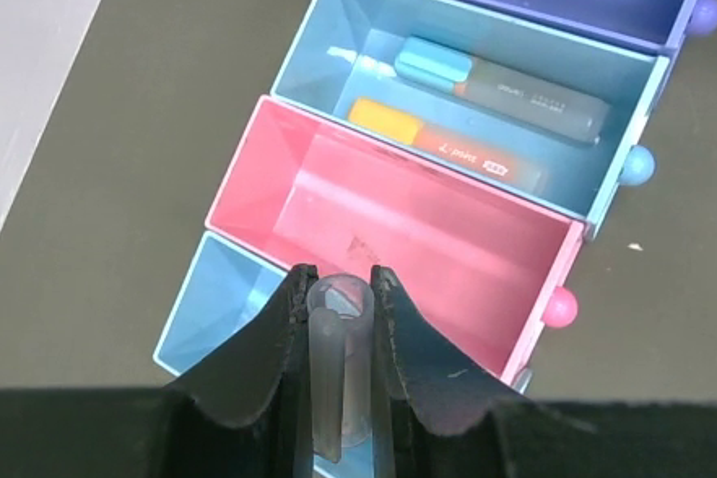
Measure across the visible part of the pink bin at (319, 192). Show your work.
True size: about 17.9 cm
Edge pixels: (232, 164), (571, 315)
Size in pixels = sqrt((571 - 232)^2 + (315 - 164)^2) = 371 px
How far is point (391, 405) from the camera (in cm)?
7.4
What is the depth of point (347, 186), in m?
0.374
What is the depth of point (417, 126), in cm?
34.9
